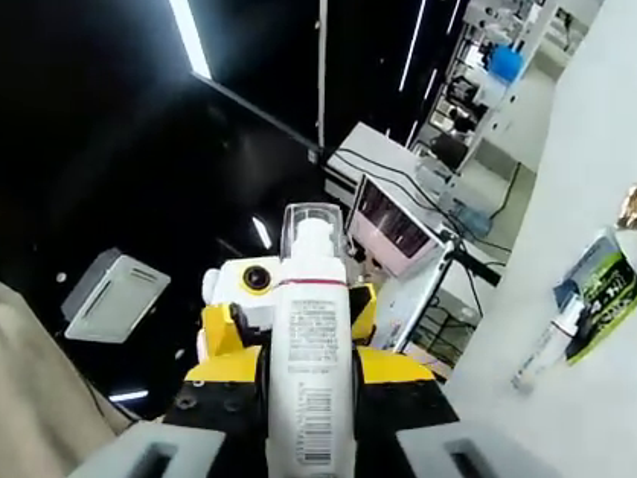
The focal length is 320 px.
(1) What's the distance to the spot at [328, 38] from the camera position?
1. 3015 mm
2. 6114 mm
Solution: 1.
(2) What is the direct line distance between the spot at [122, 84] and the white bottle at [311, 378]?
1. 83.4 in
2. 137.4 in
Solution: 1.
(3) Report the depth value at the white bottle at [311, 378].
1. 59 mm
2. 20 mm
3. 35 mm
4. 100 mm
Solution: 4.
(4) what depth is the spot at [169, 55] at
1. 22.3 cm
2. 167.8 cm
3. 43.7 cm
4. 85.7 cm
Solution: 2.
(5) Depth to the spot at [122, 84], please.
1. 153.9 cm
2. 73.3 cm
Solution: 1.
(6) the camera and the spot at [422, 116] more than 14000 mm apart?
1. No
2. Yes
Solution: 1.
